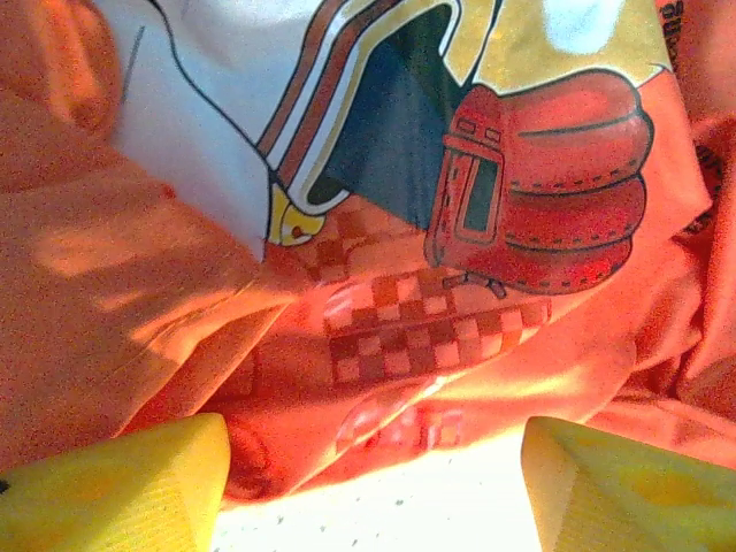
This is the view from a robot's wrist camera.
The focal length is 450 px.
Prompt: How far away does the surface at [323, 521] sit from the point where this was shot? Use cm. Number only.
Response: 16.7

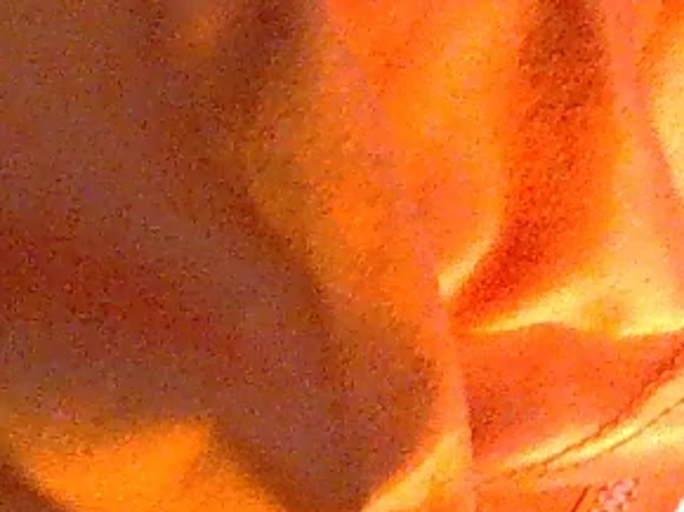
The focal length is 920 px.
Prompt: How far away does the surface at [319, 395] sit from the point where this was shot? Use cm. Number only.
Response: 8.3

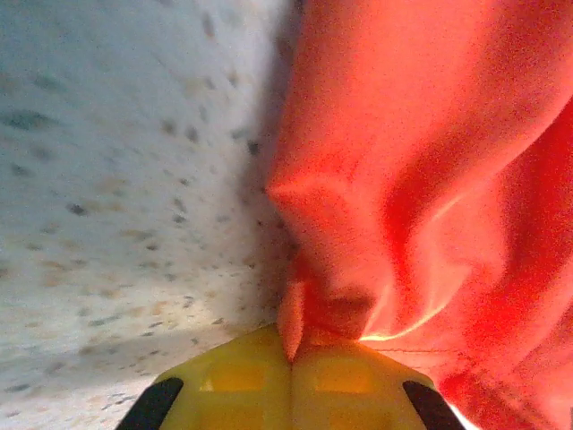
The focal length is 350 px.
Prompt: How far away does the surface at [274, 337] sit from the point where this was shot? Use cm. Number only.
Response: 8.1

